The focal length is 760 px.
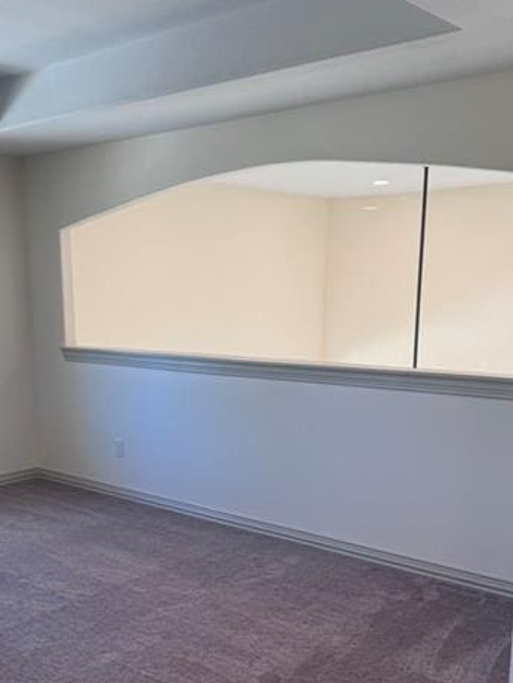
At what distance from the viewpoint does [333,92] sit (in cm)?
371

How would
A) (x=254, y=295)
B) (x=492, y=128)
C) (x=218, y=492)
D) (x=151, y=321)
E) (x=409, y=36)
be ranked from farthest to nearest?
(x=254, y=295)
(x=151, y=321)
(x=218, y=492)
(x=492, y=128)
(x=409, y=36)

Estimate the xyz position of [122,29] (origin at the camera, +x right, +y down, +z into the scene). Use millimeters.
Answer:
(-620, -1412, 3605)

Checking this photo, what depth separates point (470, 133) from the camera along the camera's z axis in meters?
3.54

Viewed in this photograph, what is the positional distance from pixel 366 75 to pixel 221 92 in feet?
2.16

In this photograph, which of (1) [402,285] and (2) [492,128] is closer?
(2) [492,128]

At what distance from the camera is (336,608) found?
10.8 feet

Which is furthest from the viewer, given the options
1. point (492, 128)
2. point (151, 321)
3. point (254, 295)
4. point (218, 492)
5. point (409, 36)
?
point (254, 295)

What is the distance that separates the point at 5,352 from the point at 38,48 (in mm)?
2315

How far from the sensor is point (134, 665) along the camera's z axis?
8.97ft

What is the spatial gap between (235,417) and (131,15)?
7.05 ft

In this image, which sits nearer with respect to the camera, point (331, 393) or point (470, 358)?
point (331, 393)

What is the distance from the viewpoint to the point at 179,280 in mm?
6725

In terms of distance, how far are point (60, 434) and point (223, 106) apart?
107 inches

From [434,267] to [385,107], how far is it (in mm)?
5106

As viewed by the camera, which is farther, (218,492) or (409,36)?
(218,492)

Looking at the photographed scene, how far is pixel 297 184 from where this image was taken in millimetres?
7265

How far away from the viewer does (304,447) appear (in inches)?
164

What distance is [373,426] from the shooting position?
3.91m

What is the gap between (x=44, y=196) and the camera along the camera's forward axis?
17.6 ft

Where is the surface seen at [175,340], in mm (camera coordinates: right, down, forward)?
(-729, 0, 6755)

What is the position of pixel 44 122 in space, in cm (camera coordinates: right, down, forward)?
(-117, -119, 423)

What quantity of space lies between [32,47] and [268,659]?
307 cm
